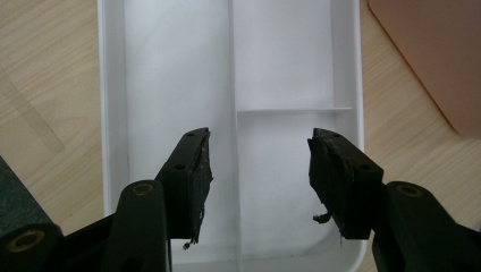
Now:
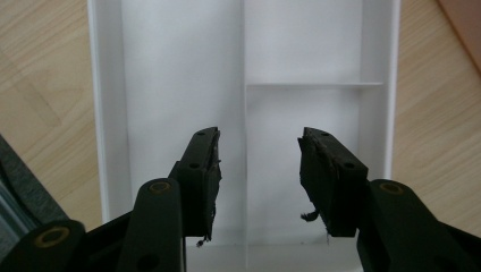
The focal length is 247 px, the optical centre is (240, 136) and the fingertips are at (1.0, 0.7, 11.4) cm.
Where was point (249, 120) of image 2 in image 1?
[239, 140]
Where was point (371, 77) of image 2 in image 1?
[343, 103]
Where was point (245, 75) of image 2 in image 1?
[235, 99]
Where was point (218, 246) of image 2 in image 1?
[213, 262]
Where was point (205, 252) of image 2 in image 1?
[200, 266]
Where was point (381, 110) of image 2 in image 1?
[353, 131]
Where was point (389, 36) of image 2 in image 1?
[354, 69]
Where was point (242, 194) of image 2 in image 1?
[235, 210]
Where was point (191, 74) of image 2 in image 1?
[186, 98]
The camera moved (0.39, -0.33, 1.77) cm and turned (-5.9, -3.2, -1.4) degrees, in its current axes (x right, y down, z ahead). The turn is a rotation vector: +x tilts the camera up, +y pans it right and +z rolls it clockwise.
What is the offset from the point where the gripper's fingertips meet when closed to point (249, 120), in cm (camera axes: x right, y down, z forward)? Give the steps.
Same point in image 1: (239, 140)
Lens distortion: small
Without the rotation = (239, 140) rotated by (5.9, 3.2, 1.4) degrees = (253, 115)
Shift in y = 115 - 120 = -5 px, too small to triangulate
Depth ~ 15.8 cm
Right of the camera = (x - centre x) * depth / focal length = (249 - 240) * 15.8 / 247 = 0.6 cm
Down from the camera = (y - centre y) * depth / focal length = (120 - 136) * 15.8 / 247 = -1.0 cm
From the fingertips = (right, down, depth) - fingertips = (0.6, -1.0, 15.8) - (1.0, 0.7, 11.4) = (-0.4, -1.7, 4.4) cm
Would the fingertips close on that exact spot? no
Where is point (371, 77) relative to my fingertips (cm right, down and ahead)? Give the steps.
Same point in image 1: (343, 103)
Lens distortion: small
Without the rotation = (343, 103) rotated by (5.9, 3.2, 1.4) degrees = (363, 78)
Shift in x = 363 - 371 = -8 px, too small to triangulate
Depth ~ 14.5 cm
Right of the camera = (x - centre x) * depth / focal length = (371 - 240) * 14.5 / 247 = 7.7 cm
Down from the camera = (y - centre y) * depth / focal length = (77 - 136) * 14.5 / 247 = -3.5 cm
From the fingertips = (right, down, depth) - fingertips = (7.7, -3.5, 14.5) - (1.0, 0.7, 11.4) = (6.7, -4.2, 3.1) cm
Would the fingertips close on that exact spot? no
